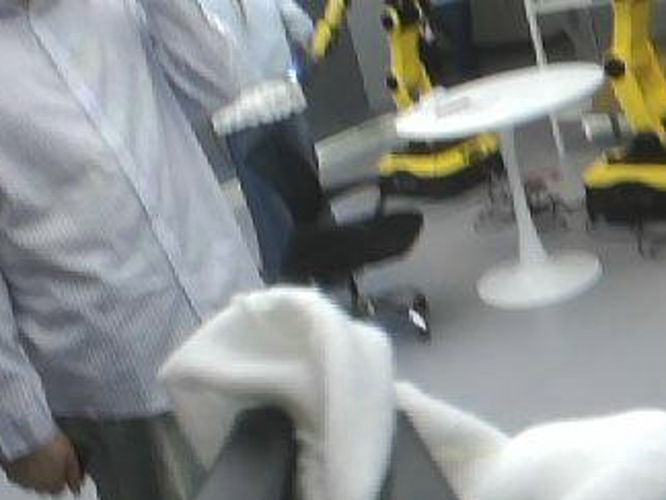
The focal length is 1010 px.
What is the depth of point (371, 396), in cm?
10.5
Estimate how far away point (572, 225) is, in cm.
385.0
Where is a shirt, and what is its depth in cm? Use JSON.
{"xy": [68, 233], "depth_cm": 125.3}
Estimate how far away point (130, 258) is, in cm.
130.7
